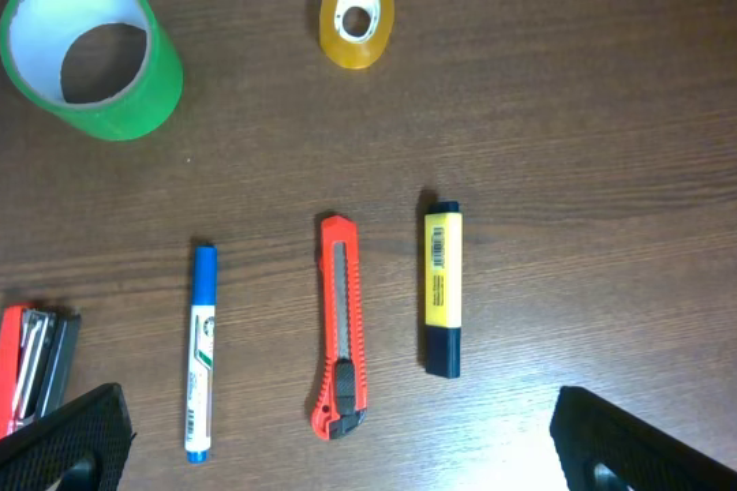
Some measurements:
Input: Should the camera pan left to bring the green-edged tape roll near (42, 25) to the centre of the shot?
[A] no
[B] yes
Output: B
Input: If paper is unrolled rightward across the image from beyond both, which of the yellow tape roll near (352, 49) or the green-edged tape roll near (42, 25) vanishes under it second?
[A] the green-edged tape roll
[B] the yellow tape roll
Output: B
